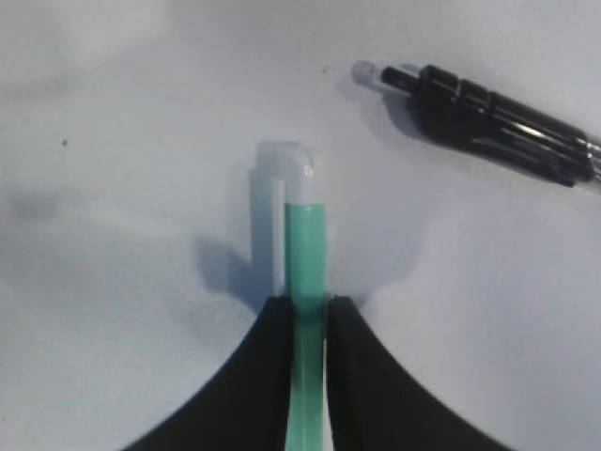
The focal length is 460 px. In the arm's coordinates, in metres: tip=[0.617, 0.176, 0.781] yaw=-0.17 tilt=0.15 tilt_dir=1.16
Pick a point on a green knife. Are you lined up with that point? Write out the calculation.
Green knife: at (305, 282)
Spot straight below the gripper: (310, 332)
Offset right in the picture ≈ -0.001 m
Offset up in the picture ≈ 0.014 m
Picture right, in the arm's axes = (cos(yaw), sin(yaw)) = (cos(-0.17), sin(-0.17)) = (0.986, -0.169)
Picture up, in the arm's axes = (-sin(yaw), cos(yaw)) = (0.169, 0.986)
Move = offset right * picture right + offset up * picture up = -0.001 * (0.986, -0.169) + 0.014 * (0.169, 0.986) = (0.001, 0.014) m
Target = tip + move = (0.617, 0.176) + (0.001, 0.014) = (0.618, 0.190) m
Distance to move = sqrt(0.001^2 + 0.014^2) = 0.014 m
Lined up (within 0.02 m)? 0.014 < 0.02, so yes
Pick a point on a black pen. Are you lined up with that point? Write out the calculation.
Black pen: at (497, 135)
Spot straight below the gripper: (310, 332)
Offset right in the picture ≈ 0.044 m
Offset up in the picture ≈ 0.050 m
Picture right, in the arm's axes = (cos(yaw), sin(yaw)) = (cos(-0.17), sin(-0.17)) = (0.986, -0.169)
Picture up, in the arm's axes = (-sin(yaw), cos(yaw)) = (0.169, 0.986)
Move = offset right * picture right + offset up * picture up = 0.044 * (0.986, -0.169) + 0.050 * (0.169, 0.986) = (0.052, 0.042) m
Target = tip + move = (0.617, 0.176) + (0.052, 0.042) = (0.669, 0.218) m
Distance to move = sqrt(0.052^2 + 0.042^2) = 0.067 m
Lined up (within 0.02 m)? 0.067 >= 0.02, so no
